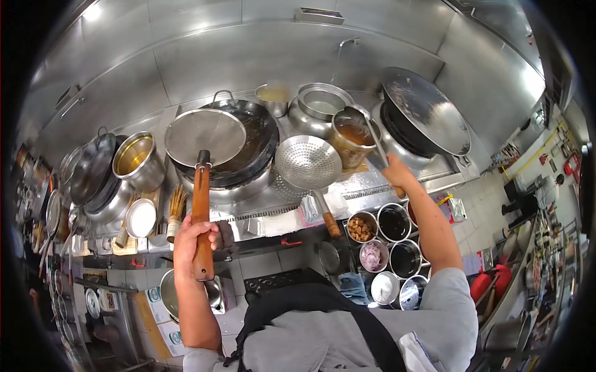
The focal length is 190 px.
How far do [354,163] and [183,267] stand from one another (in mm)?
785

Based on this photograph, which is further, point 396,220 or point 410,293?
point 396,220

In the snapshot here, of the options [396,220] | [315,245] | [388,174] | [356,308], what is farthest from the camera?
[315,245]

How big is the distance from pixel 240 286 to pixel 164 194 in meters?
0.880

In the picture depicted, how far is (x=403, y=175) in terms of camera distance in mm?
431

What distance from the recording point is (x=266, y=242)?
1.208 meters

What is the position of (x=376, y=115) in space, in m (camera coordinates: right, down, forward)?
(0.457, -0.467, 1.065)

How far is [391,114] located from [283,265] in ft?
4.264

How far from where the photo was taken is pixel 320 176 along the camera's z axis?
32.28 inches

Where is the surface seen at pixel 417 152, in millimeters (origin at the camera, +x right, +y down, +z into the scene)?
(679, -225, 966)

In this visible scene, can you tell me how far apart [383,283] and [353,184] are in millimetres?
482

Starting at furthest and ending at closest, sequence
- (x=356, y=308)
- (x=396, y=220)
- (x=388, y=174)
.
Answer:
(x=396, y=220), (x=388, y=174), (x=356, y=308)

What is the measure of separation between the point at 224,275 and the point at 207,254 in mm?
1143

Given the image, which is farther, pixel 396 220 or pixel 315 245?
pixel 315 245

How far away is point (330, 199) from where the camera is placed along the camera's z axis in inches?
27.41

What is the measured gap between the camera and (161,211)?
2.262 feet

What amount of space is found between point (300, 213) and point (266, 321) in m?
0.447

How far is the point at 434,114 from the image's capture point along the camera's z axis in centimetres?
103.1

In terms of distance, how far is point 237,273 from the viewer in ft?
4.247

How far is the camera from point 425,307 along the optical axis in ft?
0.746

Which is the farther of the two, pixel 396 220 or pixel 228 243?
pixel 396 220

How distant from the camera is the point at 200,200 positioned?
41.0cm

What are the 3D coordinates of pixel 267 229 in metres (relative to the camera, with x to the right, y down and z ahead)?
(-0.128, 0.143, 0.679)
